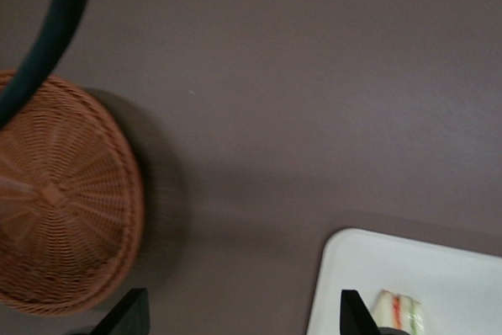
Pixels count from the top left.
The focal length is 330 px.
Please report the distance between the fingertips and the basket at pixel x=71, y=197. about 34.8 centimeters
